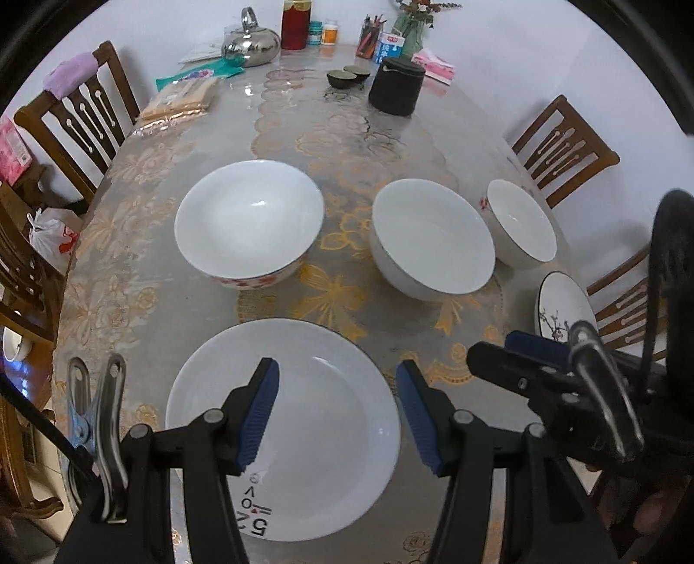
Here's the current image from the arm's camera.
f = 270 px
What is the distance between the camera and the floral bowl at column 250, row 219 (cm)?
24.4 cm
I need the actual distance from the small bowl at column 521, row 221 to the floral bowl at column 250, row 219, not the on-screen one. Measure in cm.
34.9 cm
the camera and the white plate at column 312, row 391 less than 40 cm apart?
Yep
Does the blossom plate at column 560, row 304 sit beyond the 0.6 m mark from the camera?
Nope
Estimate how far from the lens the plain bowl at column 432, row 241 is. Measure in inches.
10.1 in
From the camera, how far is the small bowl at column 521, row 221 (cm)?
29.5 cm
